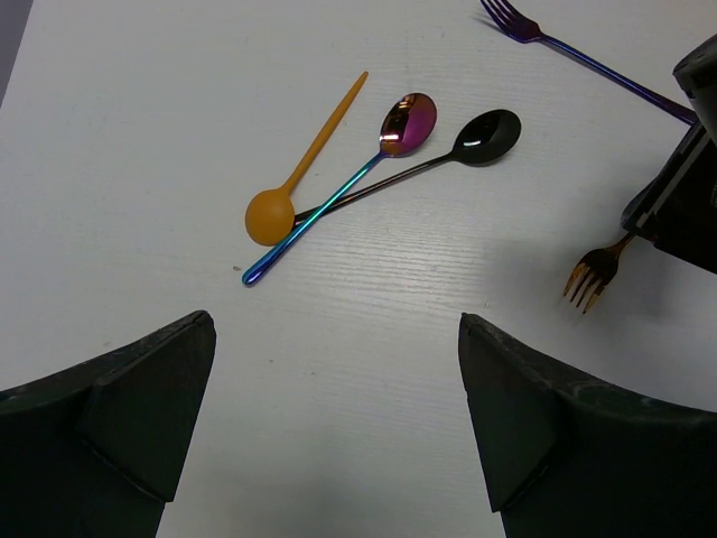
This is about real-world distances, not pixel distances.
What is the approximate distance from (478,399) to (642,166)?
32.5cm

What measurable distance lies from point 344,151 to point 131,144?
0.190 m

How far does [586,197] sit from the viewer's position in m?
0.348

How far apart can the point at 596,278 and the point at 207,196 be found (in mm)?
318

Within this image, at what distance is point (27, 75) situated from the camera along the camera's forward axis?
409 millimetres

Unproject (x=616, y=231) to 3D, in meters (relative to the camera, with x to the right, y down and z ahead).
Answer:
(0.209, -0.033, 0.341)

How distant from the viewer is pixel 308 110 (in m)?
0.380

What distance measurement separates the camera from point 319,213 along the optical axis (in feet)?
1.160

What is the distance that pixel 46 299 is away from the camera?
0.364m

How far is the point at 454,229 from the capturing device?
0.351 m

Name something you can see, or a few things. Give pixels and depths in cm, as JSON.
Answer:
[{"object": "purple fork", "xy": [538, 31], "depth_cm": 37.8}, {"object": "pink spoon", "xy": [406, 123], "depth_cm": 34.7}, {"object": "dark spoon", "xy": [487, 137], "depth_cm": 34.2}, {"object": "orange spoon", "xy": [290, 184], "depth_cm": 36.0}]

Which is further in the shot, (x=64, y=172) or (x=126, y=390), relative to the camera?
(x=64, y=172)

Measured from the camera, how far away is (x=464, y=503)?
1.019 feet

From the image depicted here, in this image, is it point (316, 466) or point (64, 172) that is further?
point (64, 172)

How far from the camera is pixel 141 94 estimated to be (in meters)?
0.395

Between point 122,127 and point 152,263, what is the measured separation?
13.2 cm

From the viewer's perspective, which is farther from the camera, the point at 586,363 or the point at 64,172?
the point at 64,172

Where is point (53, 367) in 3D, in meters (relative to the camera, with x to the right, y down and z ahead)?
(-0.240, 0.076, 0.352)
